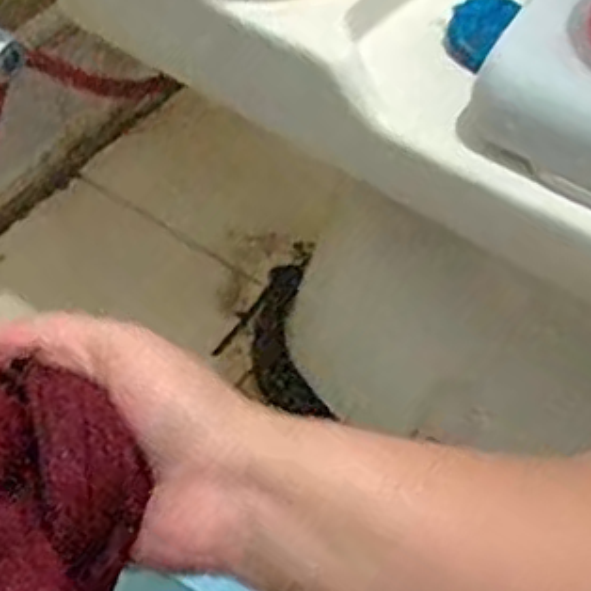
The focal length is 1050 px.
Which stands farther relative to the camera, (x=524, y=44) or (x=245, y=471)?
(x=524, y=44)

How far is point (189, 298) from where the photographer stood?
1.05 meters

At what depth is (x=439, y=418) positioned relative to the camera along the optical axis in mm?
820

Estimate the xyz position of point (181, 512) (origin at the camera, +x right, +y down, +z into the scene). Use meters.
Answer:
(-0.038, 0.073, 0.349)

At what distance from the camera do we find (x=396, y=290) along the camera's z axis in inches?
34.72

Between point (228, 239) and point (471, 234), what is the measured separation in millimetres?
474

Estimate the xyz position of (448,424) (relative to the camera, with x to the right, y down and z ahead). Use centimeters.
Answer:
(11.8, 10.0, 81.0)

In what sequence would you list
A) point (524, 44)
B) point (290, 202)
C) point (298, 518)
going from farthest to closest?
point (290, 202) > point (524, 44) > point (298, 518)

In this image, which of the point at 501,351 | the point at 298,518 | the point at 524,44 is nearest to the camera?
the point at 298,518

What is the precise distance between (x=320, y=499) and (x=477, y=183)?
0.891 feet

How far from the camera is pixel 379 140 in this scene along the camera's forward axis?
1.925 feet

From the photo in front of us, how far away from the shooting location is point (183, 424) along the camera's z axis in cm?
35.0

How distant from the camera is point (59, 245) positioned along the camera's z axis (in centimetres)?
103.7

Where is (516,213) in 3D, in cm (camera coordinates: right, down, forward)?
(11.7, -4.3, 56.0)

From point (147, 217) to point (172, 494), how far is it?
2.329ft

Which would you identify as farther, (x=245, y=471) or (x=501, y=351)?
(x=501, y=351)

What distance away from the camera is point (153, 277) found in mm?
1046

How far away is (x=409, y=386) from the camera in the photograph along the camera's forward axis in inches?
33.63

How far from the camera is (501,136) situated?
0.56 m

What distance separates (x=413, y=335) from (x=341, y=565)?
52.8cm

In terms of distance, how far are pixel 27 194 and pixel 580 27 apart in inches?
24.99

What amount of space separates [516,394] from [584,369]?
69 millimetres

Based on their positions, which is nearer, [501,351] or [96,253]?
[501,351]
